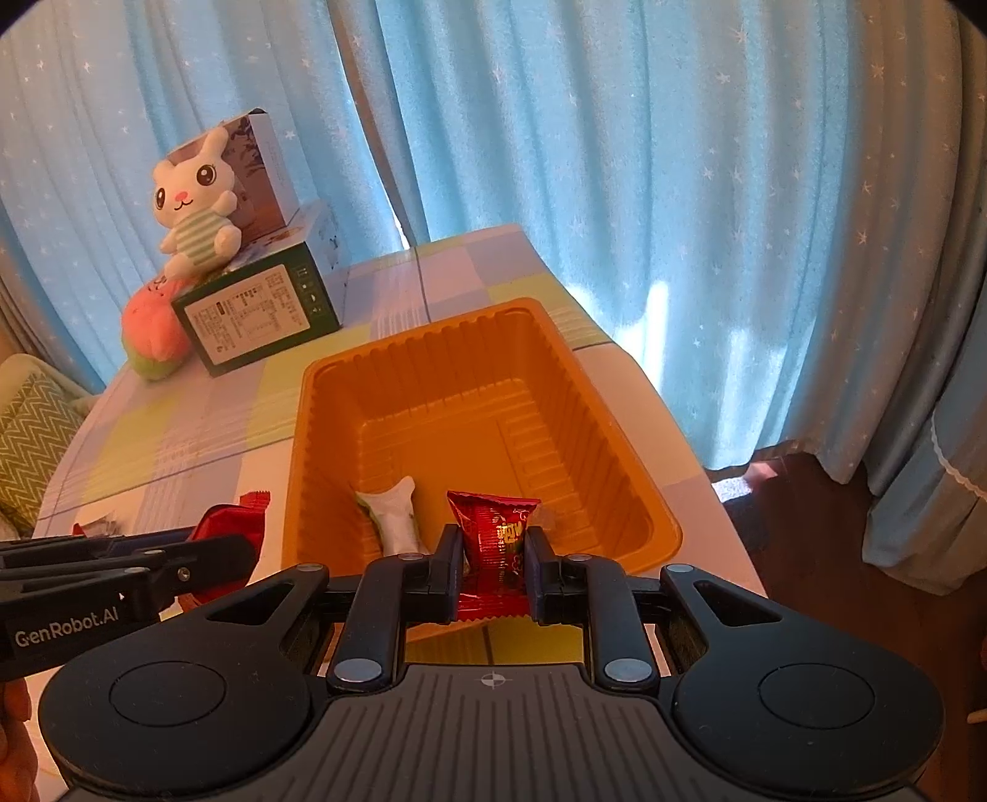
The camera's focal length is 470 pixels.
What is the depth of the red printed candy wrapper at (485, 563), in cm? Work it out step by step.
Real span ≈ 3.9 cm
Edge pixels: (480, 618), (493, 495)
Span in pixels = √((493 − 480)² + (618 − 495)²) = 124 px
Distance = focal length × real span / span in pixels = 470 × 3.9 / 124 = 14.8 cm
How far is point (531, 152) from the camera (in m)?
0.662
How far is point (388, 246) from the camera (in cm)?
74.8
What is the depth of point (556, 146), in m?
0.656
